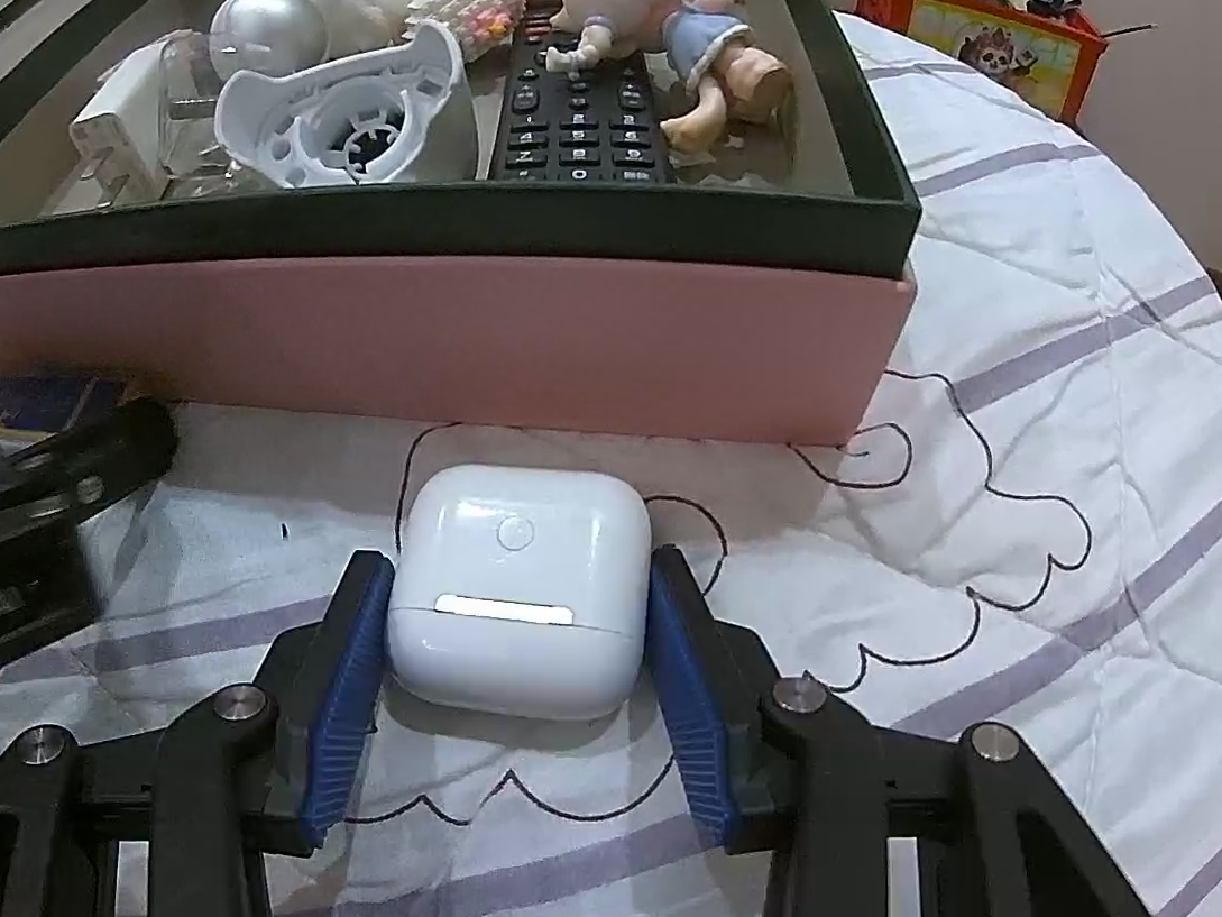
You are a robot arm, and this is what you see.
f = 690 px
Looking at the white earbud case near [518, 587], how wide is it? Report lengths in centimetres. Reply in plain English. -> 4 centimeters, roughly.
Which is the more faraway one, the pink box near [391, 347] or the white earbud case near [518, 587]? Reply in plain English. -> The pink box is more distant.
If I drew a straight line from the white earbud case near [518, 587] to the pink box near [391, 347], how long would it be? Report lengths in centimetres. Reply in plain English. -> Approximately 5 centimeters.
